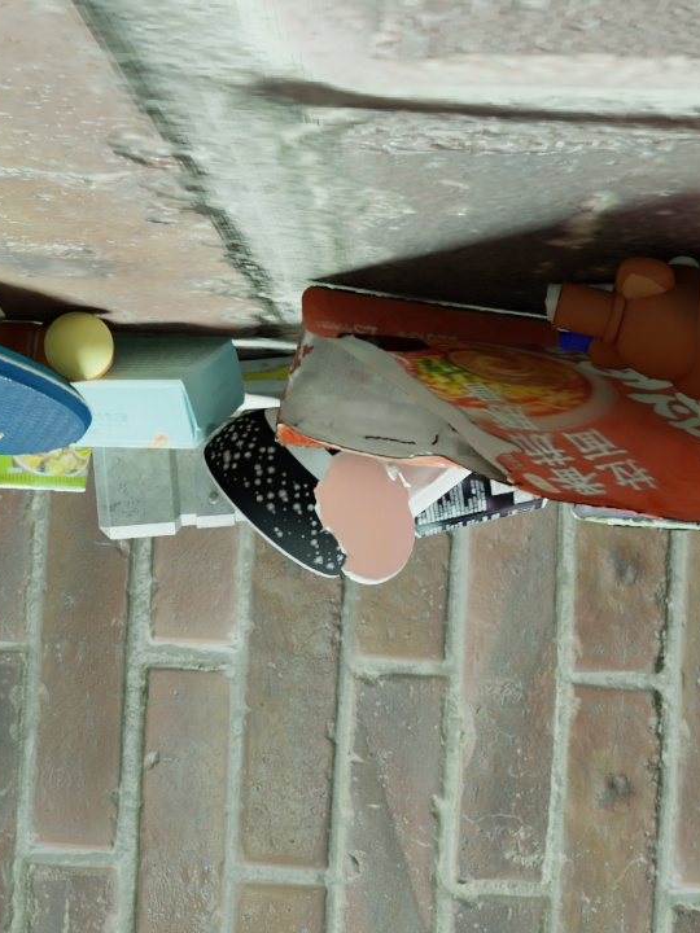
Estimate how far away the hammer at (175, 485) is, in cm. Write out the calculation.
Edge pixels: (97, 523), (239, 513)
Physical span across the line of sight ~ 11.9 cm
Apparent span = sqrt((239 - 97)**2 + (523 - 513)**2) = 142 px
Focal length ~ 1190 px
Distance = focal length * physical span / apparent span = 1190 * 11.9 / 142 = 99.7 cm
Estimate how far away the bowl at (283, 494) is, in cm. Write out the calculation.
Edge pixels: (225, 424), (339, 577)
Physical span across the line of sight ~ 12.2 cm
Apparent span = sqrt((339 - 225)**2 + (577 - 424)**2) = 191 px
Distance = focal length * physical span / apparent span = 1190 * 12.2 / 191 = 76.0 cm
